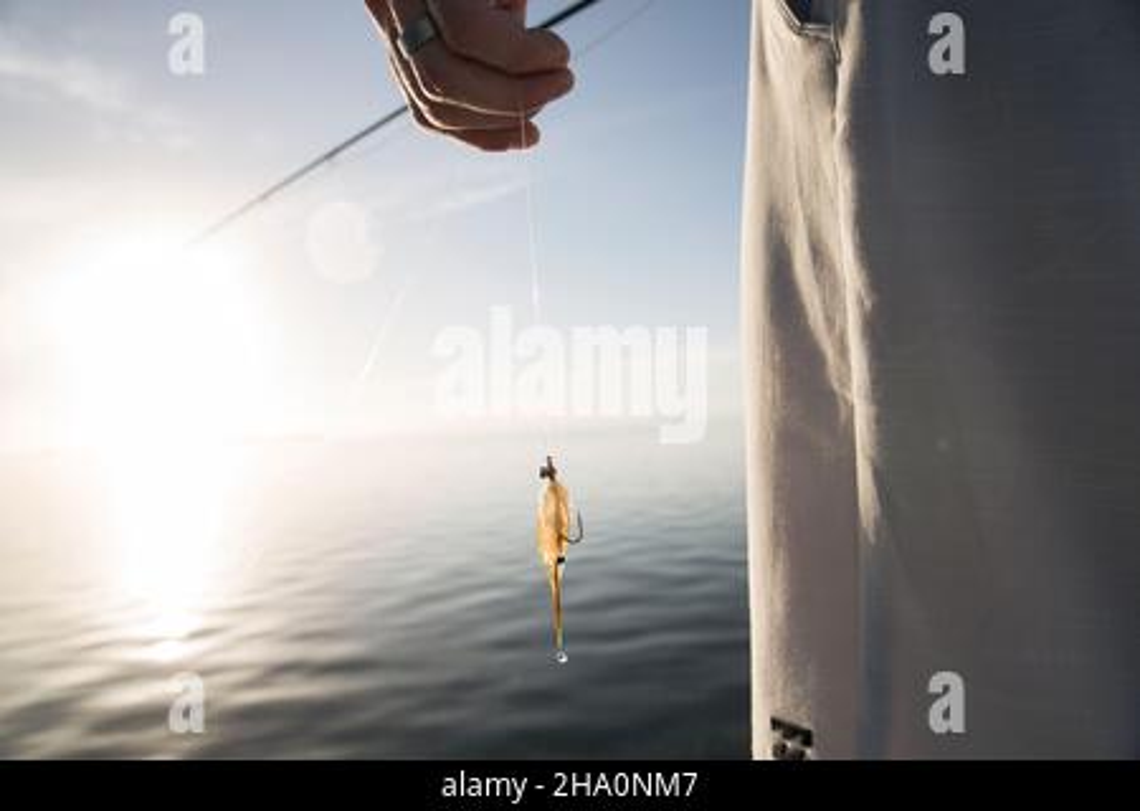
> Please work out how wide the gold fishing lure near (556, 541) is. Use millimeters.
Approximately 18 mm
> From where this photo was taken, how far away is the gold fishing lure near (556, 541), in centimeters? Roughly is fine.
Approximately 37 cm
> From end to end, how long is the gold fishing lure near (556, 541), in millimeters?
Approximately 78 mm
